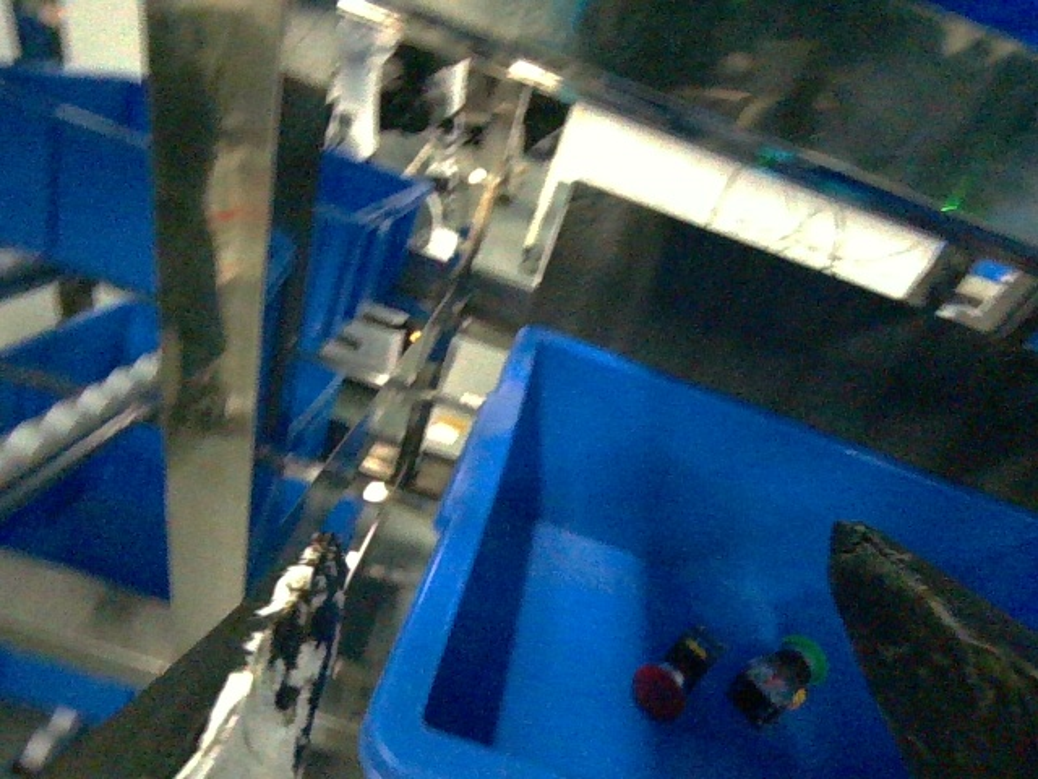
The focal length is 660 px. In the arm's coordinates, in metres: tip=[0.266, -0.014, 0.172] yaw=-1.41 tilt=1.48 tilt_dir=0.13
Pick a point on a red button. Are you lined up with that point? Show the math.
Red button: at (660, 690)
Spot straight below the gripper: below the image
Offset right in the image ≈ 0.176 m
Offset up in the image ≈ 0.172 m
Image right, in the arm's axes = (cos(yaw), sin(yaw)) = (cos(-1.41), sin(-1.41)) = (0.160, -0.987)
Image up, in the arm's axes = (-sin(yaw), cos(yaw)) = (0.987, 0.160)
Move = offset right · image right + offset up · image up = 0.176 · (0.160, -0.987) + 0.172 · (0.987, 0.160) = (0.198, -0.146) m
New position = tip + move = (0.266, -0.014) + (0.198, -0.146) = (0.464, -0.160) m
Distance to move = √(0.198² + (-0.146)²) = 0.246 m
Lined up (within 0.02 m)? 0.246 ≥ 0.02, so no
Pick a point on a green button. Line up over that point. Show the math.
Green button: at (782, 679)
Spot straight below the gripper: below the image
Offset right in the image ≈ 0.272 m
Offset up in the image ≈ 0.192 m
Image right, in the arm's axes = (cos(yaw), sin(yaw)) = (cos(-1.41), sin(-1.41)) = (0.160, -0.987)
Image up, in the arm's axes = (-sin(yaw), cos(yaw)) = (0.987, 0.160)
Move = offset right · image right + offset up · image up = 0.272 · (0.160, -0.987) + 0.192 · (0.987, 0.160) = (0.233, -0.238) m
New position = tip + move = (0.266, -0.014) + (0.233, -0.238) = (0.499, -0.252) m
Distance to move = √(0.233² + (-0.238)²) = 0.333 m
Already lined up (within 0.02 m)? 0.333 ≥ 0.02, so no
